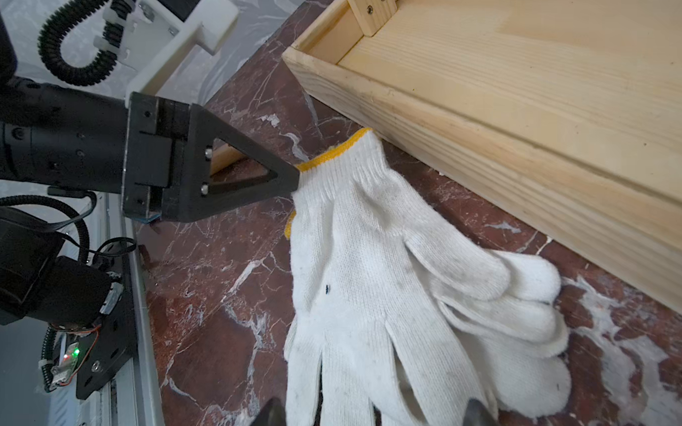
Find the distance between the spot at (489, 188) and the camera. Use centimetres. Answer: 20.5 cm.
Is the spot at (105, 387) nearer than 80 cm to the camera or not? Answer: Yes.
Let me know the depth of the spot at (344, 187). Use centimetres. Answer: 23.5 cm.
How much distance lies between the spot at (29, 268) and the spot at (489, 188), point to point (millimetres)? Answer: 412 mm.
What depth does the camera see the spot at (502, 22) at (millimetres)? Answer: 295 mm.
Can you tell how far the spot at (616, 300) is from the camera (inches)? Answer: 6.1 in.
